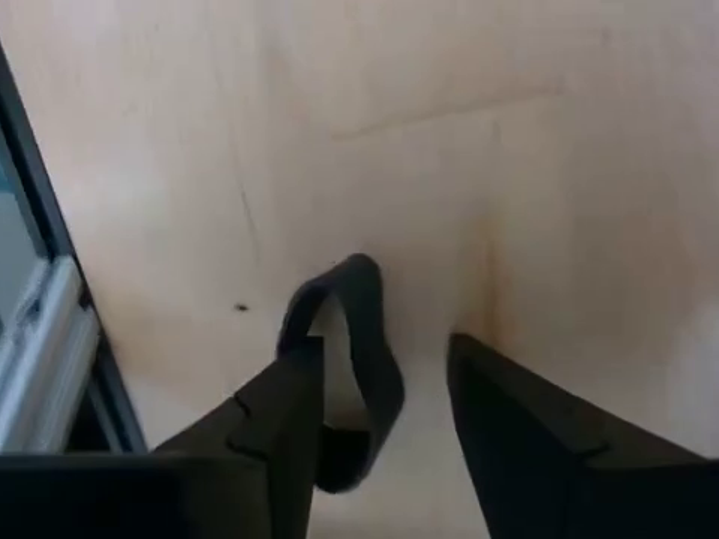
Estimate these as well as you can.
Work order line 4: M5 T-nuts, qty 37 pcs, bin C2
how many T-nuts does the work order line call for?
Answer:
37 pcs
What distance is there between the aluminium frame rail located at (35, 360) and the spot at pixel (519, 267)?
Answer:
around 0.139 m
Out of the spot at pixel (519, 267) and the aluminium frame rail located at (35, 360), which is closer in?
Answer:
the spot at pixel (519, 267)
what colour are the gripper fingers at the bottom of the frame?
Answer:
The gripper fingers are black.
The spot at pixel (149, 211) vs the spot at pixel (372, 129), which is nearer the lens?
Answer:
the spot at pixel (372, 129)
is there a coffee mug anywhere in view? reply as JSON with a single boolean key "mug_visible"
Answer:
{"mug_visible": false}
For my depth test, please say which of the spot at pixel (514, 68) and the spot at pixel (249, 375) is the farther object.
Answer:
the spot at pixel (249, 375)
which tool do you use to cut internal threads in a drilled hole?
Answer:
A tap
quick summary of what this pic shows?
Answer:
A slightly blurry close view of a gripper's two fingers over a pale, marked wooden surface, with a dark curved strip by the left finger and part of a metal frame at the left edge.
